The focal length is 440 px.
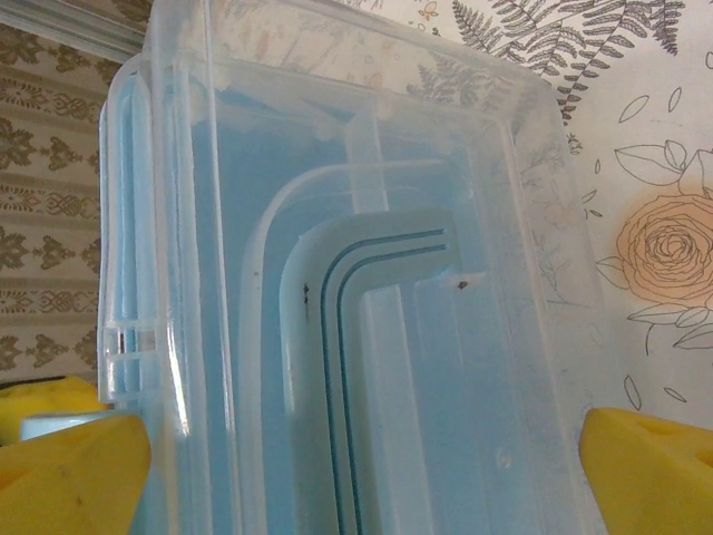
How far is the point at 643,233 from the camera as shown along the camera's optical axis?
6.55 inches

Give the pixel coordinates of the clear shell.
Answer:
(368,333)

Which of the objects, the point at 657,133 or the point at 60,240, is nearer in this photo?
the point at 657,133

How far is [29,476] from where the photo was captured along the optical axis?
0.216ft

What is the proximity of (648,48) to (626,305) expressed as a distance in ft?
0.33

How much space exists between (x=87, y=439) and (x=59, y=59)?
2.381 ft

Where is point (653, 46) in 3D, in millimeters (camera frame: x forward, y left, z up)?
(167, -114, 86)

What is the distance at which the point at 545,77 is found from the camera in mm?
197

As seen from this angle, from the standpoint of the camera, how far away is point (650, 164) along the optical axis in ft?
0.54

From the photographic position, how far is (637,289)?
166 mm

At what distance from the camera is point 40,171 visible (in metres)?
0.60

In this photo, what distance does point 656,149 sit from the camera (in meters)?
0.16

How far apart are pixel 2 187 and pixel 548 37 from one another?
26.67 inches

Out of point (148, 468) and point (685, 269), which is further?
point (685, 269)

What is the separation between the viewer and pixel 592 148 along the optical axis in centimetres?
18.1

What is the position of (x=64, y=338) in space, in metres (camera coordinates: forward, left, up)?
(0.634, 0.436, -0.105)

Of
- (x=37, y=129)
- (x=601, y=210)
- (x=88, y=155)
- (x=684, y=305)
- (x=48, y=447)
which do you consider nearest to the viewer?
(x=48, y=447)
